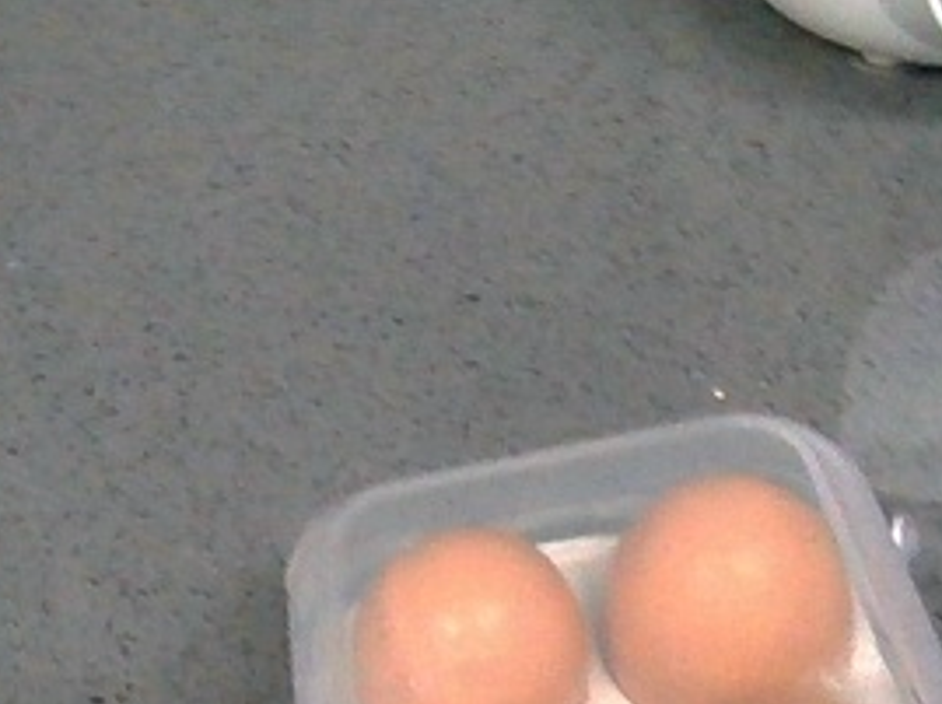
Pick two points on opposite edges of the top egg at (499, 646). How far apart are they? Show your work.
Actual size ~ 3.9 cm
Endpoints: (356, 666), (589, 635)
Size in the image = sqrt((589 - 356)**2 + (666 - 635)**2) = 235 px
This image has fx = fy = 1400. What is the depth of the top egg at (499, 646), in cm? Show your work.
Distance = focal length * actual size / size in the image = 1400 * 3.9 / 235 = 23.2 cm
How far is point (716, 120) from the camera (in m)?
0.396
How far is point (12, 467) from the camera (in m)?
0.349
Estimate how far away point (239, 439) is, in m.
0.342
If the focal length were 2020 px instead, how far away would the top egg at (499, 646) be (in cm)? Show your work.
Distance = focal length * actual size / size in the image = 2020 * 3.9 / 235 = 33.5 cm
